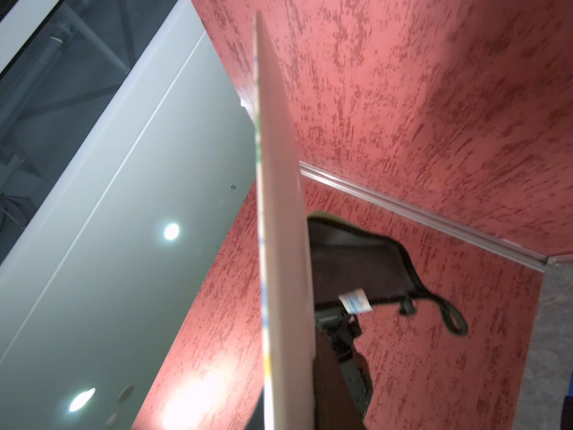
* **the surface at (563, 184) camera depth:** 41.1 centimetres
* **nearer of the surface at (349, 31) and the surface at (461, 275):** The surface at (349, 31)
* **deeper of the surface at (504, 328) and the surface at (58, 25):** The surface at (58, 25)
* **camera range to the surface at (27, 212):** 153.4 centimetres
* **distance camera to the surface at (133, 119):** 161.2 centimetres
